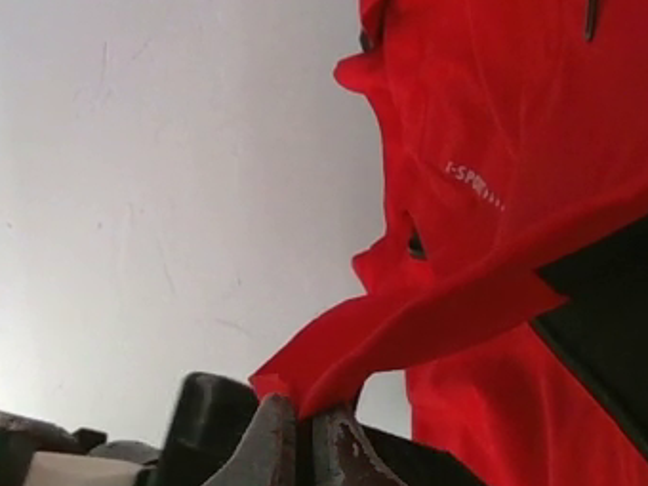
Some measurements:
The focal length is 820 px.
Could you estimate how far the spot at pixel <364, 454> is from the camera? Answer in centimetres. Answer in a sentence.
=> The spot at pixel <364, 454> has a depth from the camera of 10.7 centimetres.
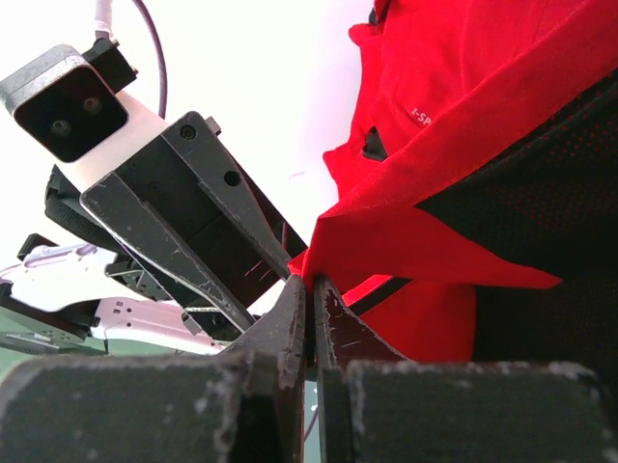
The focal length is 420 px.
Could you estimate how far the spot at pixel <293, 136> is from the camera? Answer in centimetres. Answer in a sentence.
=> The spot at pixel <293, 136> has a depth from the camera of 75.8 centimetres.
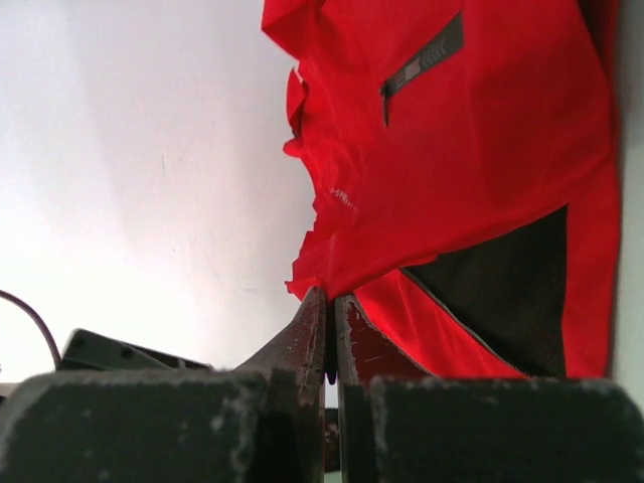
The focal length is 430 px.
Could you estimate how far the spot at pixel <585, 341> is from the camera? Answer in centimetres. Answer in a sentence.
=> The spot at pixel <585, 341> has a depth from the camera of 14.8 centimetres.
